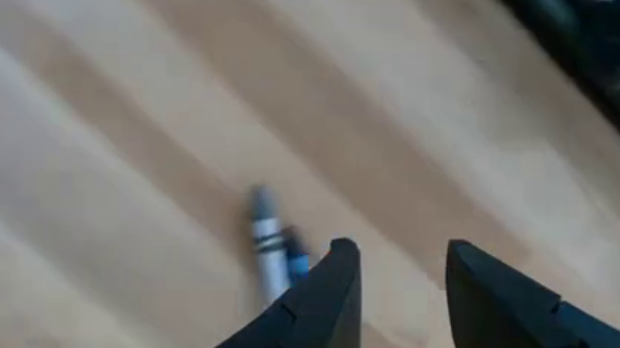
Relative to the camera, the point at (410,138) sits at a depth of 182 millimetres.
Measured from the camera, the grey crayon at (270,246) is 174 millimetres away.
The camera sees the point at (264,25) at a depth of 179 millimetres.
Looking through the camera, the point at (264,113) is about 180 millimetres away.
